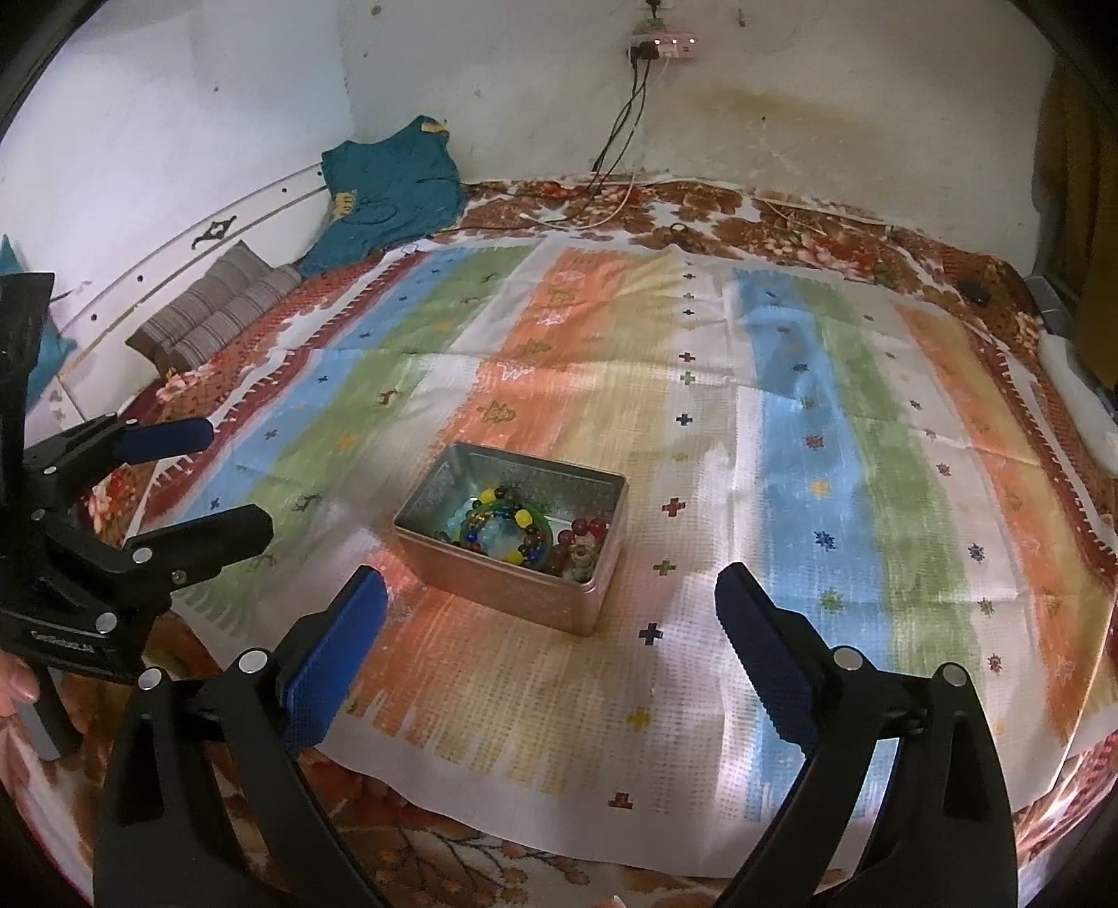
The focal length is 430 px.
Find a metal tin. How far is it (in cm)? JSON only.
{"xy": [564, 489], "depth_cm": 31.2}
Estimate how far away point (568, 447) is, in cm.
40.4
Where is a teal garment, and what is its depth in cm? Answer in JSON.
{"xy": [405, 187], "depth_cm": 90.3}
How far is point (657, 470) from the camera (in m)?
0.370
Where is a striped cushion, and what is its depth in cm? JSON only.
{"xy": [230, 320], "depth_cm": 64.6}
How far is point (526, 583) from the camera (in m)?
0.244
